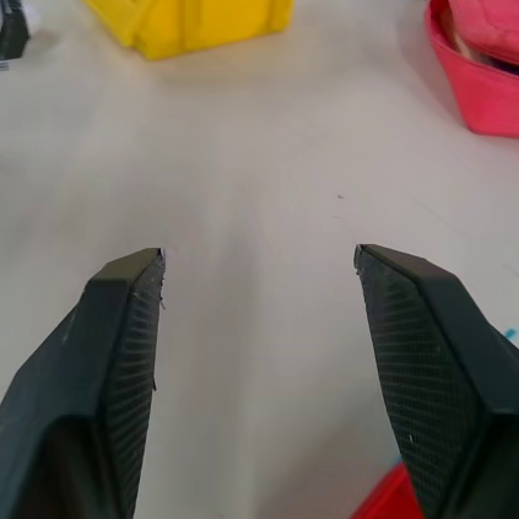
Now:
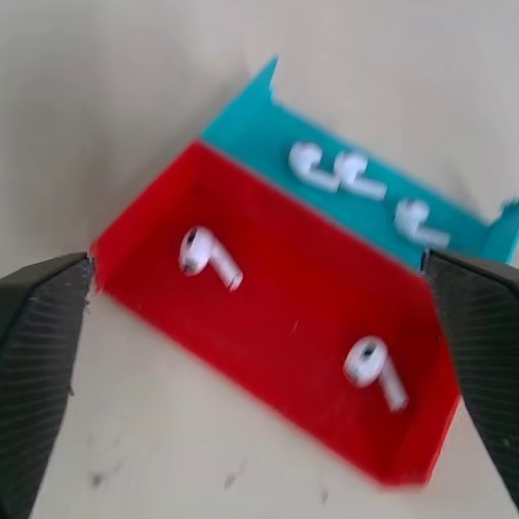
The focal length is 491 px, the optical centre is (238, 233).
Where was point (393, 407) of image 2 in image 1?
out of view
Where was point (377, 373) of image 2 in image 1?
out of view
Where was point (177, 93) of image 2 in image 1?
hidden
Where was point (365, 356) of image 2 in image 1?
out of view
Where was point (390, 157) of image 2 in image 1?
out of view
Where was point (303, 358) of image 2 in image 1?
out of view
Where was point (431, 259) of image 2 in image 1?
on the gripper
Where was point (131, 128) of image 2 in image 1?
[321, 345]
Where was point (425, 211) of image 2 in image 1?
out of view
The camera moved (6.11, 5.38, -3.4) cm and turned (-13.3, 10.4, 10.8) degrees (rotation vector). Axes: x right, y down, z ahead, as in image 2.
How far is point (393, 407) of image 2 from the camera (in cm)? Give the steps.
Match in image 1: out of view, so can't triangulate
Depth by eye ≈ 21.2 cm
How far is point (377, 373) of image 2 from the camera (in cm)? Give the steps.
Match in image 1: out of view, so can't triangulate
Depth by eye ≈ 21.7 cm
